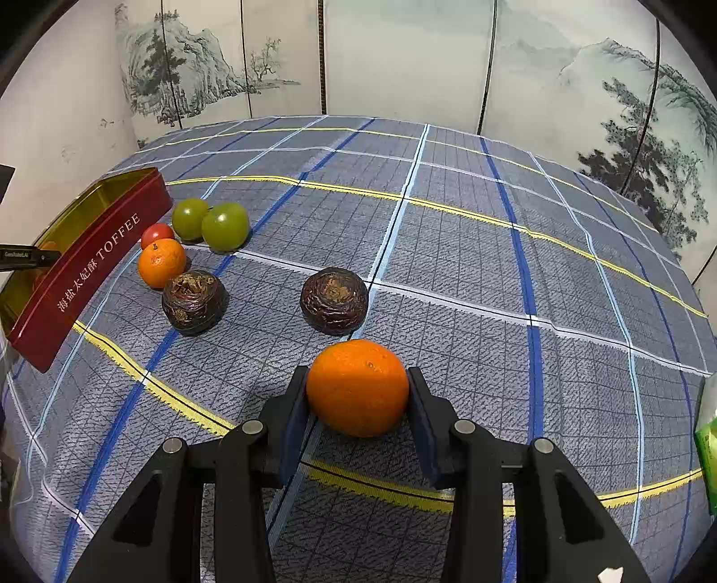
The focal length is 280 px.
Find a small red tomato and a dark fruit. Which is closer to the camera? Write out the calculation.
Small red tomato: pixel (157, 231), depth: about 17.0 cm
Dark fruit: pixel (334, 296), depth: about 13.4 cm
Compare the depths: 13.4 < 17.0
Answer: dark fruit
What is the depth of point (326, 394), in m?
0.097
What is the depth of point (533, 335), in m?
0.141
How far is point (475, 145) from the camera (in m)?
0.370
